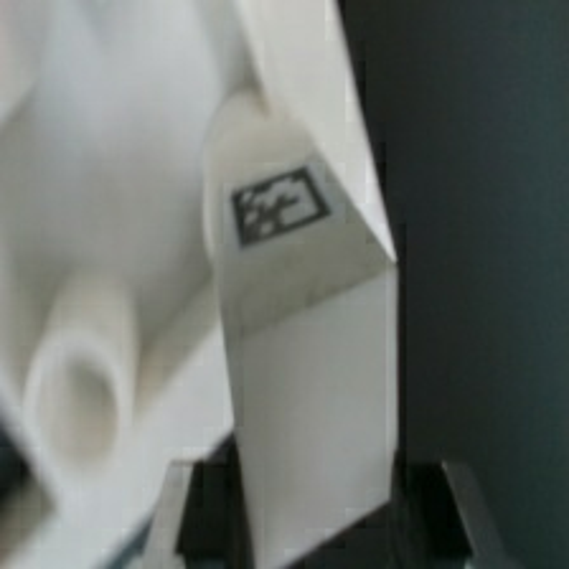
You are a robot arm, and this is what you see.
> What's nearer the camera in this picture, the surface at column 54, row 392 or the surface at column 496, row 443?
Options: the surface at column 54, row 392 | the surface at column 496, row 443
the surface at column 54, row 392
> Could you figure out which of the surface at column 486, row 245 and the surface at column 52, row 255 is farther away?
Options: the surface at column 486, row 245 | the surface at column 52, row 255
the surface at column 486, row 245
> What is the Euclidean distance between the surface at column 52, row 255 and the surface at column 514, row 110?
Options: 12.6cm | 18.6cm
18.6cm
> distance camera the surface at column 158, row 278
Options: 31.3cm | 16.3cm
16.3cm
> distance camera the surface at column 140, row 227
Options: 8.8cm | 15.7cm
15.7cm
